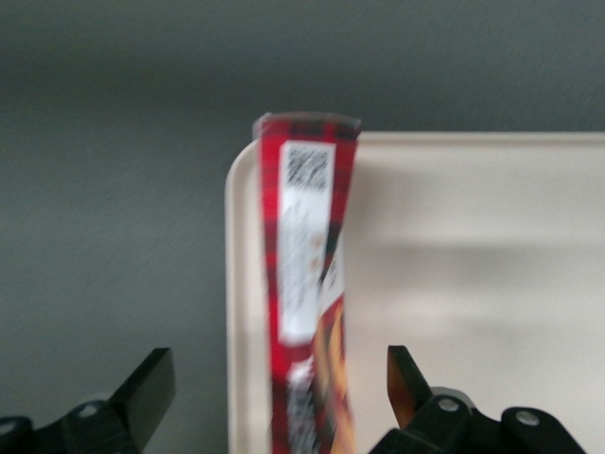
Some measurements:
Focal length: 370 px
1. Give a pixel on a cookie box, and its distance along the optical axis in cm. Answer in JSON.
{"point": [304, 284], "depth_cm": 13.1}
